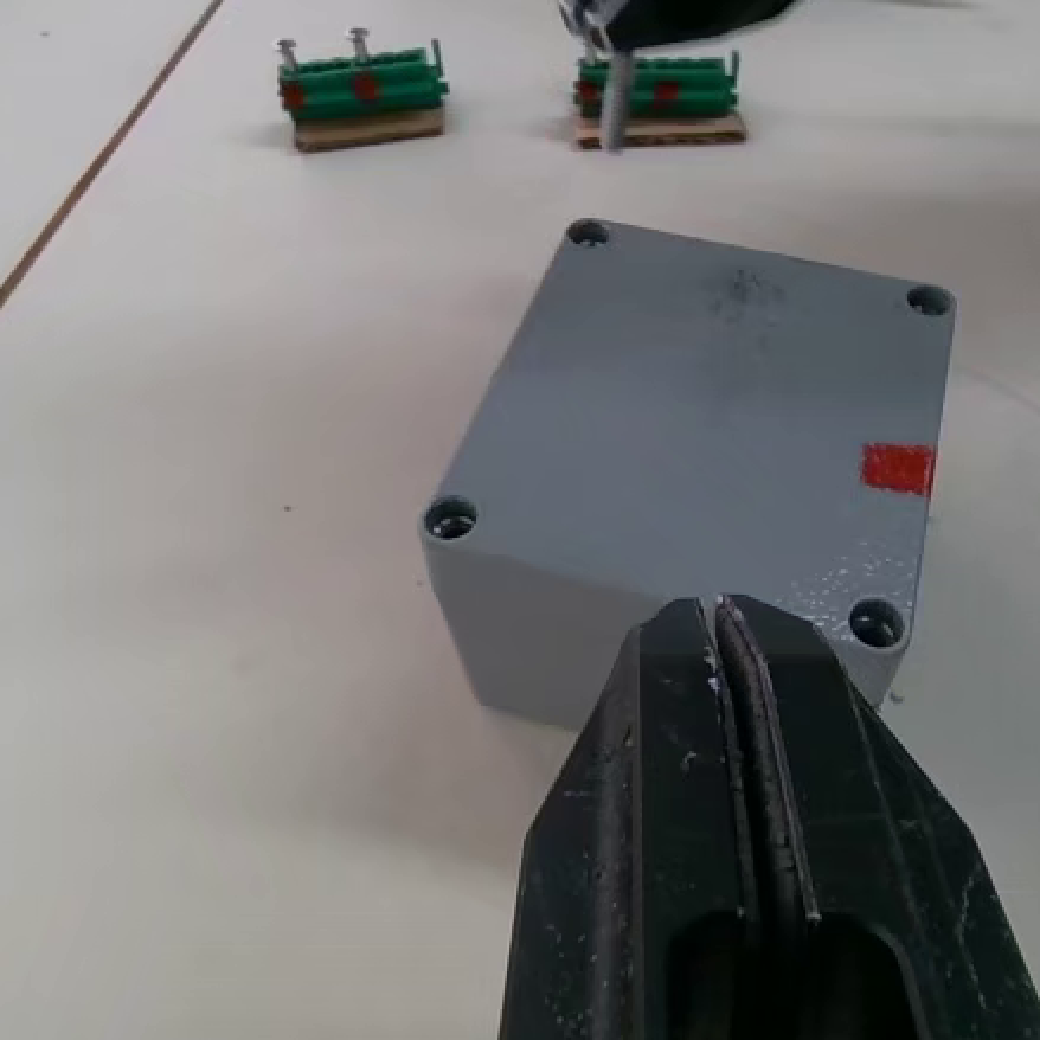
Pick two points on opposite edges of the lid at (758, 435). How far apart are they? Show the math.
Physical span ~ 6.9 cm
Edges: (493, 380), (929, 472)
Apparent span = sqrt((929 - 493)**2 + (472 - 380)**2) = 446 px
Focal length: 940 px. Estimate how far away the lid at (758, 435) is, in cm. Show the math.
Depth = focal length * physical span / apparent span = 940 * 6.9 / 446 = 14.5 cm
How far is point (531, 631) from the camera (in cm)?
14.4
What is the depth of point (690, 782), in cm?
6.6
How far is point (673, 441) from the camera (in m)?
0.141
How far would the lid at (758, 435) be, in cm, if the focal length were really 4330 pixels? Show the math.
Depth = focal length * physical span / apparent span = 4330 * 6.9 / 446 = 67.0 cm
